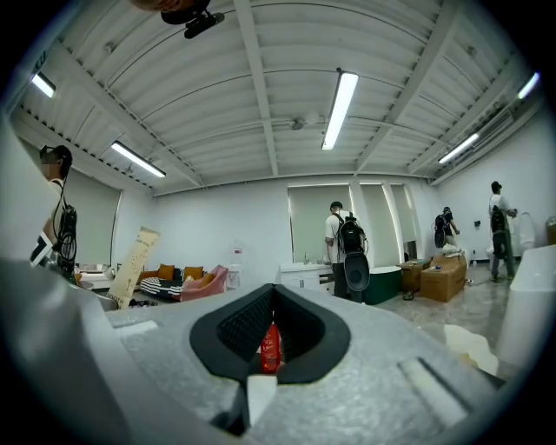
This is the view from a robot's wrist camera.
Tell me the distance from the viewpoint to point (x=379, y=281).
Answer:
1.76 metres
How far back from the lens is point (x=221, y=136)?
Answer:
1.80 metres
Tell me how far into the scene point (x=282, y=192) sits, measured from the camera.
Answer:
2.90 metres
How long would a straight line from point (x=367, y=222) to point (x=221, y=136) be?
Answer:
3.34 metres
